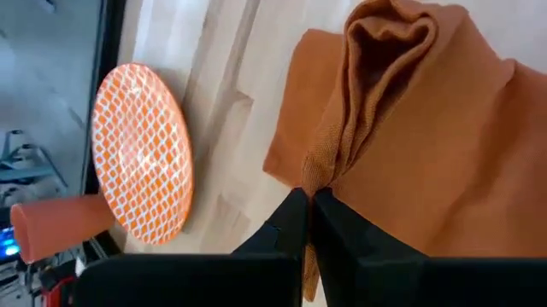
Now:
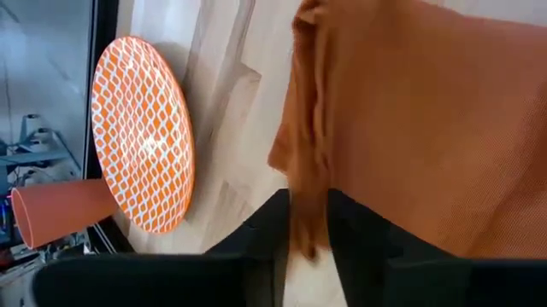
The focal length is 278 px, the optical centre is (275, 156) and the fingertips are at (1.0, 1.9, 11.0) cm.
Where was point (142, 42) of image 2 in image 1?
[145, 68]
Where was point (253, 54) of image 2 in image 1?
[247, 80]
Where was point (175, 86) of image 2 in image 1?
[175, 108]
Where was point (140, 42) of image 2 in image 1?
[143, 68]
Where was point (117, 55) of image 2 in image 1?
[120, 80]
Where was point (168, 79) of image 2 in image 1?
[169, 102]
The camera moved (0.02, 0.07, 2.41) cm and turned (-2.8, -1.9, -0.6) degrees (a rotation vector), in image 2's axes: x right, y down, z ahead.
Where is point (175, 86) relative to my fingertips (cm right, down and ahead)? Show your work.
In image 1: (175, 108)
Lens distortion: small
Corrected for the turn = (175, 108) rotated by (2.8, 1.9, 0.6) degrees = (185, 94)
Disparity in x = 185 - 175 = 10 px
Pixels from centre = 185 - 275 = -90 px
Depth = (focal length * move right - pixels from centre * move ahead) / disparity = (278 * 0.02 - (-90) * 2.41) / 10 = (5.56 - (-216.9)) / 10 = 222.46 / 10 = 22.2 cm
Right of the camera = (x - centre x) * depth / focal length = (175 - 275) * 22.2 / 278 = -8.0 cm
Down from the camera = (y - centre y) * depth / focal length = (86 - 156) * 22.2 / 278 = -5.6 cm
From the fingertips = (right, down, depth) - fingertips = (-8.0, -5.6, 22.2) - (1.0, 1.9, 11.0) = (-9.0, -7.5, 11.2) cm
Between the fingers? no
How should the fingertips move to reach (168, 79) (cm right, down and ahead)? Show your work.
In image 1: (169, 102)
Lens distortion: small
Corrected for the turn = (169, 102) rotated by (2.8, 1.9, 0.6) degrees = (179, 87)
Disparity in x = 179 - 168 = 11 px
Pixels from centre = 179 - 275 = -96 px
Depth = (focal length * move right - pixels from centre * move ahead) / disparity = (278 * 0.02 - (-96) * 2.41) / 11 = (5.56 - (-231.36)) / 11 = 236.92 / 11 = 21.5 cm
Right of the camera = (x - centre x) * depth / focal length = (168 - 275) * 21.5 / 278 = -8.3 cm
Down from the camera = (y - centre y) * depth / focal length = (79 - 156) * 21.5 / 278 = -6.0 cm
From the fingertips = (right, down, depth) - fingertips = (-8.3, -6.0, 21.5) - (1.0, 1.9, 11.0) = (-9.3, -7.9, 10.5) cm
Between the fingers? no
